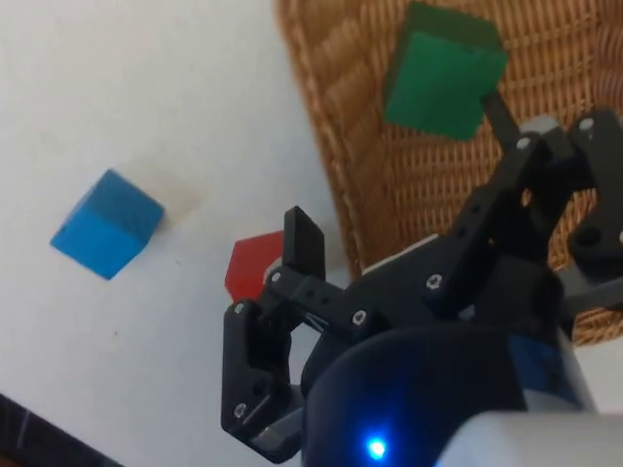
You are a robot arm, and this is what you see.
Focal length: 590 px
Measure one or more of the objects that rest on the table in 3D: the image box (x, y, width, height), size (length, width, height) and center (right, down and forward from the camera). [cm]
blue cube: [51, 170, 113, 109]; [5.1, 4.8, 5.0]; [-14.6, -0.9, 43.1] cm

